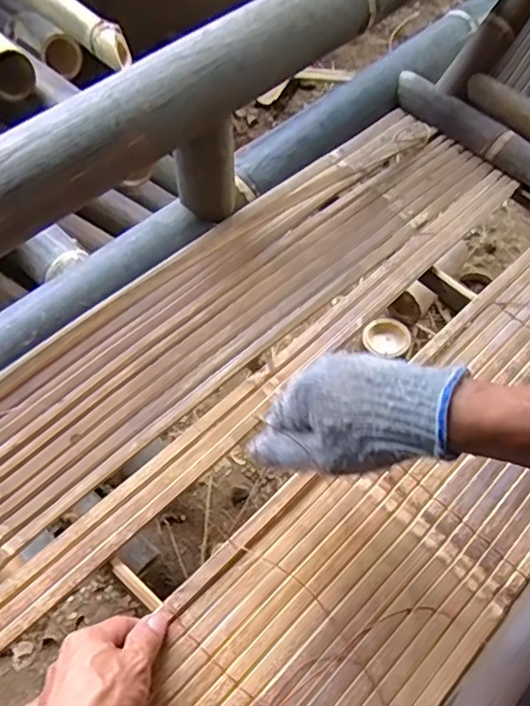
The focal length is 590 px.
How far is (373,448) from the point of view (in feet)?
1.13

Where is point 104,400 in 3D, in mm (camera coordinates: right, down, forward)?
(-139, 47, 530)

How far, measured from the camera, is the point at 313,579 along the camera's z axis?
0.45 metres

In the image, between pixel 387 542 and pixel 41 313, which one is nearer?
pixel 387 542

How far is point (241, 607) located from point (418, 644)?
0.14 meters

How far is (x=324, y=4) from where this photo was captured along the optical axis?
23.51 inches

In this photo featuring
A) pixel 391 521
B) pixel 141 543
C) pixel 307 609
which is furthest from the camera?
pixel 141 543

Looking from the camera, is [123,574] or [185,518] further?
[185,518]

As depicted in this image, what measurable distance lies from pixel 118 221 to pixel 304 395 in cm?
63.9

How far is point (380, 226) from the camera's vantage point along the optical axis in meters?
0.66

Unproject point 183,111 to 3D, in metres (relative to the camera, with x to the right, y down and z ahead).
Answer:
(-0.066, -0.195, 0.541)

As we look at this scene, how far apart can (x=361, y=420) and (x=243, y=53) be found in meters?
0.37

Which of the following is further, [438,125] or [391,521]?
[438,125]

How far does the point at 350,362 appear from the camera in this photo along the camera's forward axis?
37.7cm

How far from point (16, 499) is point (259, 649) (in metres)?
0.23

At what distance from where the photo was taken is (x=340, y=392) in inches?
14.00

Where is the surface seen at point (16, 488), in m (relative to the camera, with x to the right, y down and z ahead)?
(-0.201, 0.115, 0.484)

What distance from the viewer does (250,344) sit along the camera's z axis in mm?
564

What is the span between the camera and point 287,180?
70.4 centimetres

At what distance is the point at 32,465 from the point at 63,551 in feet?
0.26

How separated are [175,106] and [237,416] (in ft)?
0.85

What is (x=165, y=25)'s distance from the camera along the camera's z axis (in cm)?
120.8

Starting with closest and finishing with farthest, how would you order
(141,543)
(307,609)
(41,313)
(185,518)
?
(307,609)
(41,313)
(141,543)
(185,518)
